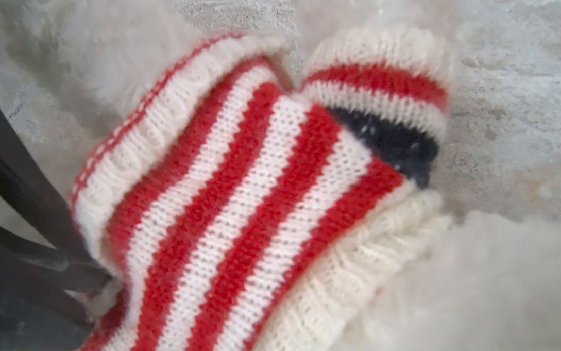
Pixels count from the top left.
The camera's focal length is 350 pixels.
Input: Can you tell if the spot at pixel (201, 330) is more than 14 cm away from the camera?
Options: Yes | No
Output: No
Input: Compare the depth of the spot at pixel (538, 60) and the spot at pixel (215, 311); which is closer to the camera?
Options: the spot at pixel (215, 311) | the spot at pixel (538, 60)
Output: the spot at pixel (215, 311)
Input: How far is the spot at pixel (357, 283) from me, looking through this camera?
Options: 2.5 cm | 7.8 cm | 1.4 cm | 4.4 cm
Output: 7.8 cm
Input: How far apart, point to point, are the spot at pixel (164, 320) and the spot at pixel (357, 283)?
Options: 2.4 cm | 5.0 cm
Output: 5.0 cm
